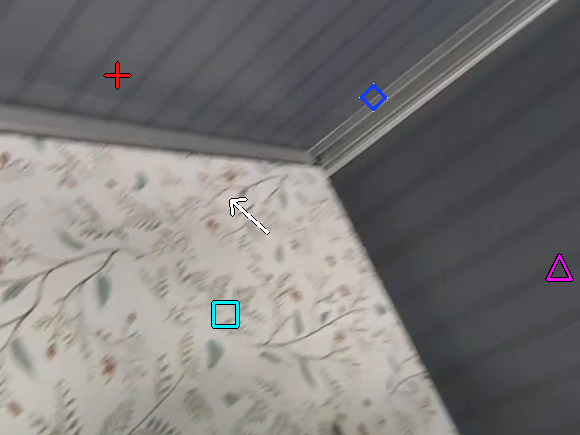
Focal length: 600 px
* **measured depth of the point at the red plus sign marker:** 56 centimetres
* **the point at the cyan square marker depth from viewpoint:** 56 centimetres
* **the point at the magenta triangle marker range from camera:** 81 centimetres
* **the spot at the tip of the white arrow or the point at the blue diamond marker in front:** The spot at the tip of the white arrow
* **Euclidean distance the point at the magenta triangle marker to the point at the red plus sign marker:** 58 centimetres
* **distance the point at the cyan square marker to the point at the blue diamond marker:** 45 centimetres
